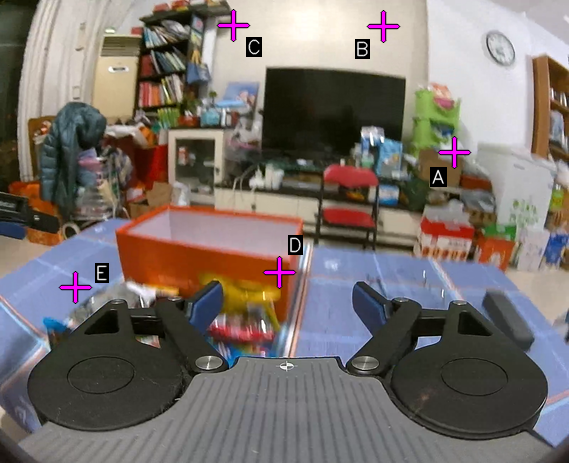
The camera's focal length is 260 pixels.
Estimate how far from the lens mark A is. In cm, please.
about 148 cm
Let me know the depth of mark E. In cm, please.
about 35 cm
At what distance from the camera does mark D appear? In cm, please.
about 33 cm
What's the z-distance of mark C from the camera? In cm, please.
about 193 cm
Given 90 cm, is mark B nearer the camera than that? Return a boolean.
false
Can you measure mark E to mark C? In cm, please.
about 252 cm
